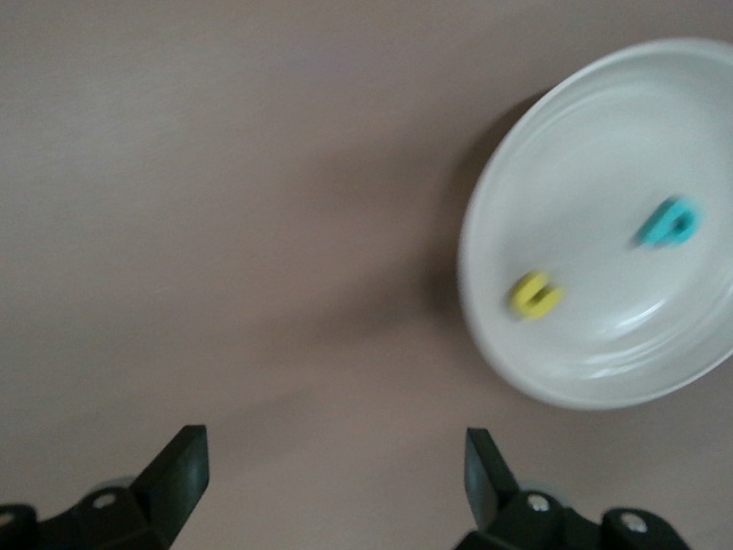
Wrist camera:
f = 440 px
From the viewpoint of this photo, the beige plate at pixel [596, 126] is 9 inches away.
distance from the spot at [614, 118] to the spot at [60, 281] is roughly 12 inches
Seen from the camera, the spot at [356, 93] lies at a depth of 9 inches.
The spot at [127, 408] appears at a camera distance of 10 inches.
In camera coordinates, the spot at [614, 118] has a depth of 9 inches.
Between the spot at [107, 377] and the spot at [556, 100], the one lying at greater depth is the spot at [107, 377].
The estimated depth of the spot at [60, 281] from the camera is 9 inches.
